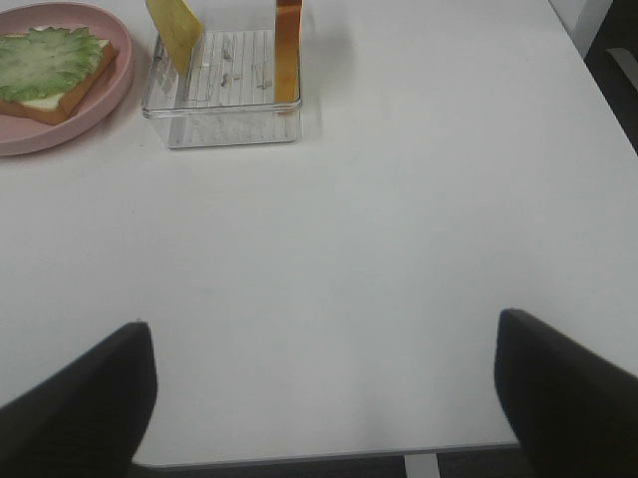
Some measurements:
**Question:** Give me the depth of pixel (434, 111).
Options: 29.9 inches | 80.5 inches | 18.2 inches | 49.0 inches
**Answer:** 18.2 inches

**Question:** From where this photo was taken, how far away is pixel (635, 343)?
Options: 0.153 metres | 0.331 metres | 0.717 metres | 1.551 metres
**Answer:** 0.331 metres

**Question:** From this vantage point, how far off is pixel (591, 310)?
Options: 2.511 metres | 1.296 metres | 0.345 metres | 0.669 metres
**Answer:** 0.345 metres

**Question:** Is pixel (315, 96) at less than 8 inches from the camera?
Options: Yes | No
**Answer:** No

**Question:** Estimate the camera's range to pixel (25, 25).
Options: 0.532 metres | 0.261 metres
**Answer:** 0.532 metres

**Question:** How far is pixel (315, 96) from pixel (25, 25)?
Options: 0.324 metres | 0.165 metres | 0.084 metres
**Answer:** 0.324 metres

